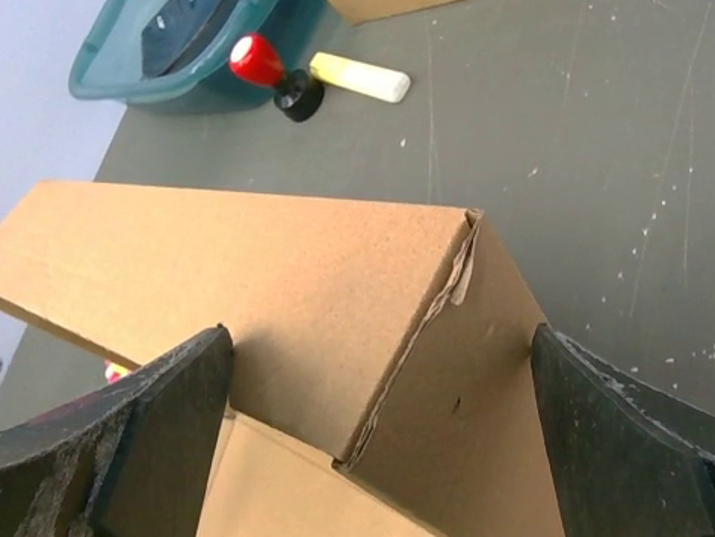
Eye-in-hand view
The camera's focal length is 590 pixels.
* **real distance the spot at (x=227, y=2) to the spot at (x=227, y=310):** 47 centimetres.
* **real distance the spot at (x=304, y=454) to the spot at (x=151, y=129):** 51 centimetres.
* **real distance the spot at (x=368, y=348) to the spot at (x=640, y=489):** 6 centimetres.
* **the spot at (x=368, y=348) camera distance:** 12 centimetres.
* **lens-to-spot at (x=304, y=454) distance:** 36 centimetres.
